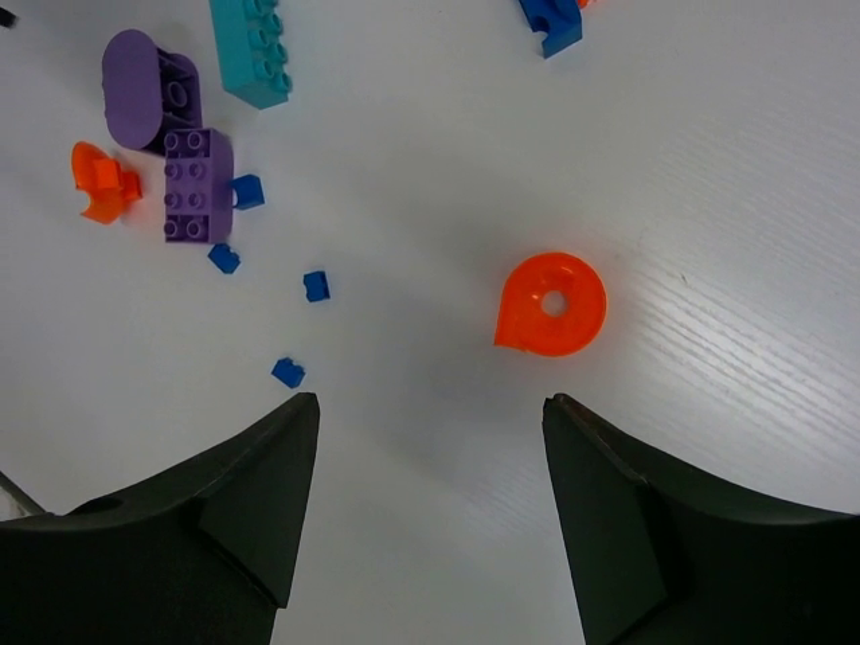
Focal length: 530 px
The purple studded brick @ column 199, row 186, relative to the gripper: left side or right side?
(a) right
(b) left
(b) left
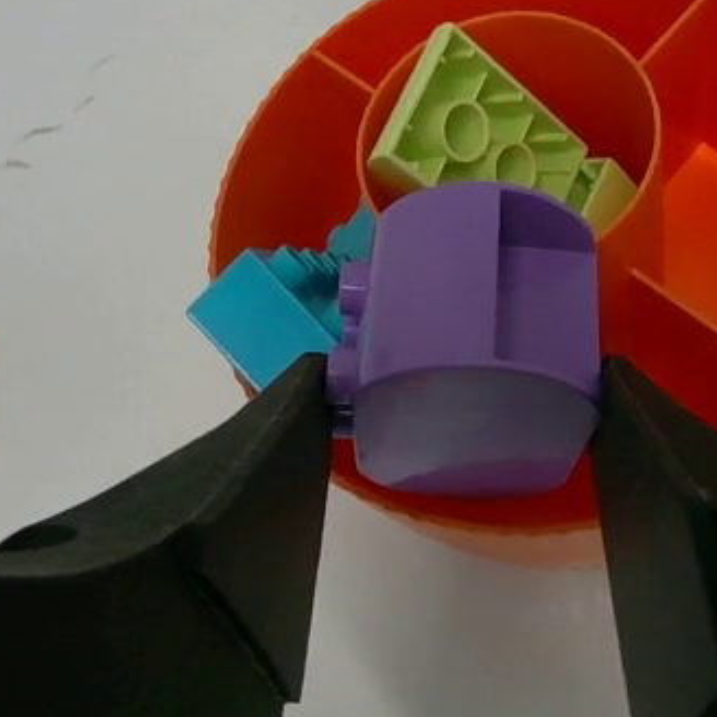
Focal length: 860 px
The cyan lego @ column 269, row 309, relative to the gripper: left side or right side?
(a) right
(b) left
(b) left
